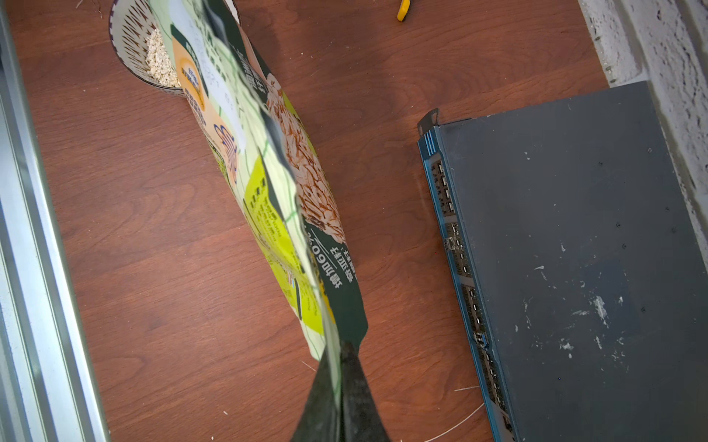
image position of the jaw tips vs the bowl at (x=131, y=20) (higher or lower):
Lower.
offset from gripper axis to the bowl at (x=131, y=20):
Left by 21 cm; up by 14 cm.
